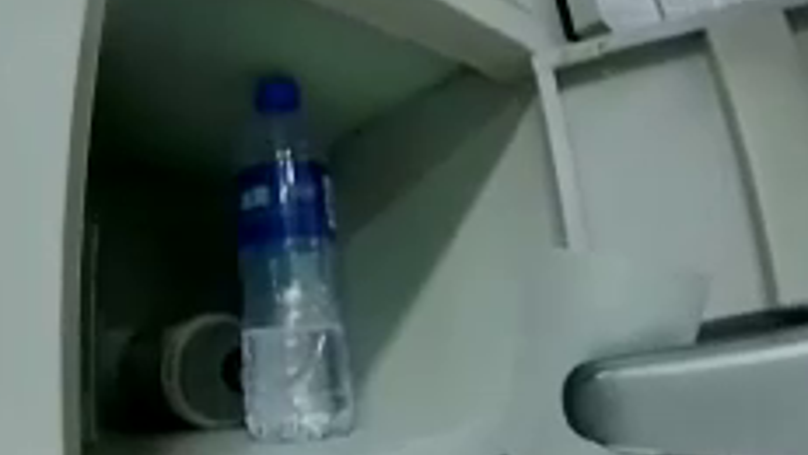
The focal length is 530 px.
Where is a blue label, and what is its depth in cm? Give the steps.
Location: (285, 197)
Endpoints: (239, 203), (330, 203)
Size in pixels = 330 - 239 = 91 px
Physical size: about 5.5 cm
Distance from the camera = focal length * physical size / size in pixels = 530 * 5.5 / 91 = 32.0 cm
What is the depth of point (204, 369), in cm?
36.7
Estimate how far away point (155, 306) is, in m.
0.524
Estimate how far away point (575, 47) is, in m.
0.285
